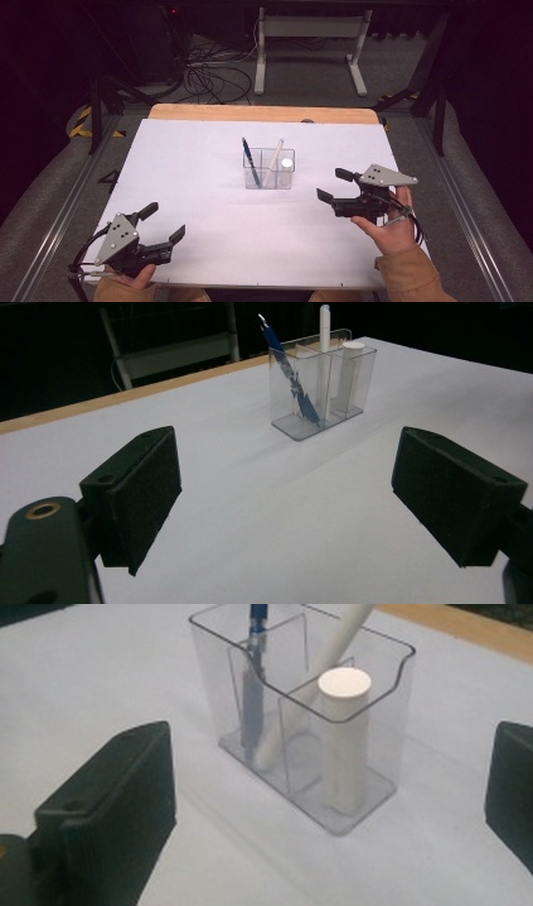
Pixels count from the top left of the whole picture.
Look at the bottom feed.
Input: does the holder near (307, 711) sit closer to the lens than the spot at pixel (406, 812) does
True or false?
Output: True
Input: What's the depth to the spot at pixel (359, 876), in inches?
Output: 9.5 in
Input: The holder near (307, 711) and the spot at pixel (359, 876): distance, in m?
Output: 0.094 m
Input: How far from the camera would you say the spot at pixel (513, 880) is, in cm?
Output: 22.9 cm
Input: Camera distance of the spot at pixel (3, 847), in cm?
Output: 6.1 cm
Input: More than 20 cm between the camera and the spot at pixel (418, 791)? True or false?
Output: True
